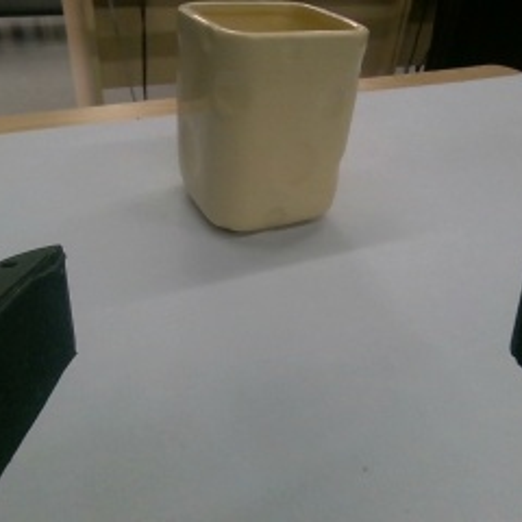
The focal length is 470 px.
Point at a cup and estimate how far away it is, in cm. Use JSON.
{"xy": [270, 53], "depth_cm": 21.1}
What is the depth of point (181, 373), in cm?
19.4
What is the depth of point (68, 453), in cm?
16.4
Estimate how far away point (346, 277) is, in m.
0.25
